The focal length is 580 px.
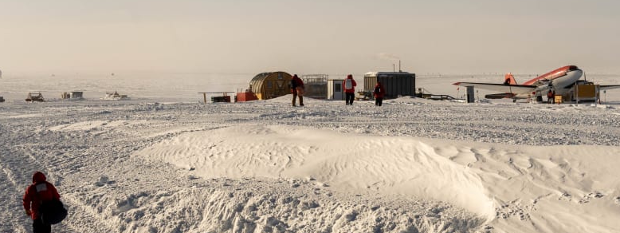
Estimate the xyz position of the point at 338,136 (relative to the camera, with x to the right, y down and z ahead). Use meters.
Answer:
(0.68, 0.49, 13.90)

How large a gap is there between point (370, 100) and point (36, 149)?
74.9 ft

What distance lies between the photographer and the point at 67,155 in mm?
16405

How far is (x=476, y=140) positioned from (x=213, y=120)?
34.8ft

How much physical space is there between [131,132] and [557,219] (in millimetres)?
14769

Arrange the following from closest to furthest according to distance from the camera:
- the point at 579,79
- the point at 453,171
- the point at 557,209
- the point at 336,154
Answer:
the point at 557,209
the point at 453,171
the point at 336,154
the point at 579,79

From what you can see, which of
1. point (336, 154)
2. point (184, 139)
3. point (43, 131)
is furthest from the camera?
point (43, 131)

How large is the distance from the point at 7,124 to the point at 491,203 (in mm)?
22781

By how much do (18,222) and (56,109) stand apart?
975 inches

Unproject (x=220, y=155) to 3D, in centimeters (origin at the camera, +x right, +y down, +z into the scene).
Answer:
(-217, 96, 1391)

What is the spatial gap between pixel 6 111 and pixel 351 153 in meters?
28.7

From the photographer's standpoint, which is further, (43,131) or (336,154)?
(43,131)

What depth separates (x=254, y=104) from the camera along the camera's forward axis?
1136 inches

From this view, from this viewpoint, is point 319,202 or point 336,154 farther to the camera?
point 336,154

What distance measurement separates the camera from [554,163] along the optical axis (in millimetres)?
9778

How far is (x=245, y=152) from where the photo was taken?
13730 millimetres

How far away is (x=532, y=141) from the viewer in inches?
524

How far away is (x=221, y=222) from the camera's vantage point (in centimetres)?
960

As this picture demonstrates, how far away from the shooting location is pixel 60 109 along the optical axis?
108 ft

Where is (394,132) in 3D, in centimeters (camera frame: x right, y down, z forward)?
(219, 42, 1488)

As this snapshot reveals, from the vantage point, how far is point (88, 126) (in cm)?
2149

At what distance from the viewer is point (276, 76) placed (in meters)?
45.4

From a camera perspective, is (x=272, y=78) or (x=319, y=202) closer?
(x=319, y=202)
